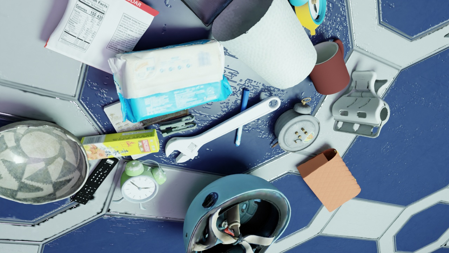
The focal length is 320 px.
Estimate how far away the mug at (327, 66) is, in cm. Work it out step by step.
Edges: (329, 41), (329, 94)
Actual span ≈ 11.1 cm
Span in pixels = 94 − 41 = 53 px
Distance = focal length × actual span / span in pixels = 320 × 11.1 / 53 = 67.0 cm
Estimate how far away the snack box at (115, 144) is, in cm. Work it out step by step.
Edges: (84, 148), (158, 139)
Actual span ≈ 14.9 cm
Span in pixels = √((158 − 84)² + (148 − 139)²) = 75 px
Distance = focal length × actual span / span in pixels = 320 × 14.9 / 75 = 63.6 cm
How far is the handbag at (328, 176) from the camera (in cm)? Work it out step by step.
Edges: (314, 156), (344, 202)
Actual span ≈ 14.7 cm
Span in pixels = √((344 − 314)² + (202 − 156)²) = 55 px
Distance = focal length × actual span / span in pixels = 320 × 14.7 / 55 = 85.5 cm
